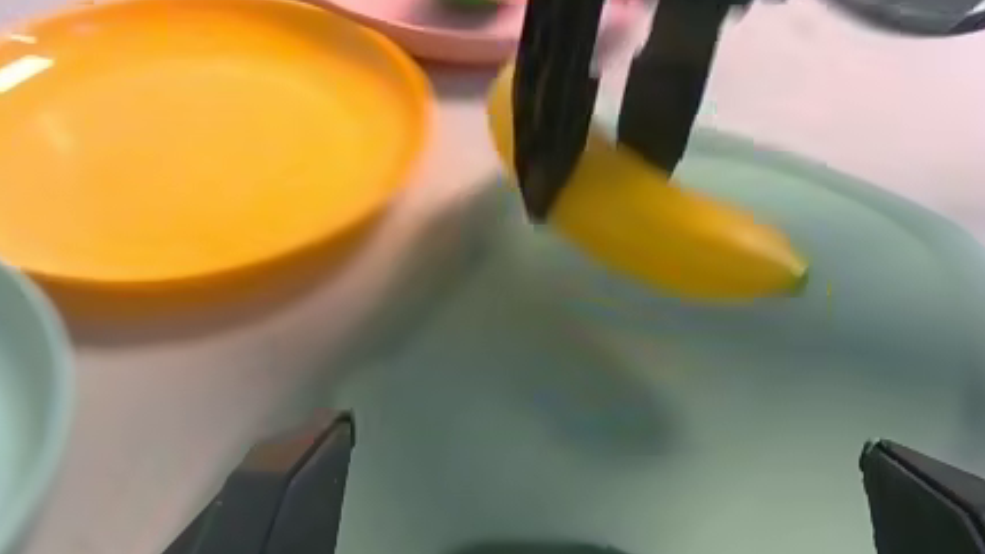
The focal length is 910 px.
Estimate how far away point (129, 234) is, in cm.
33.9
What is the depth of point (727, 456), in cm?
29.4
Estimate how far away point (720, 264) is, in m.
0.283
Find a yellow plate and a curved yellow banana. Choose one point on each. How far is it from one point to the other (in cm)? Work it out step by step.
Yellow plate: at (175, 138), depth ≈ 37.7 cm
Curved yellow banana: at (667, 236), depth ≈ 28.6 cm
Gap across the image ≈ 20.2 cm
Depth gap = 37.7 − 28.6 = 9.1 cm
Straight-line distance = √(gap across the image² + depth gap²) = √(20.2² + 9.1²) = 22.2 cm
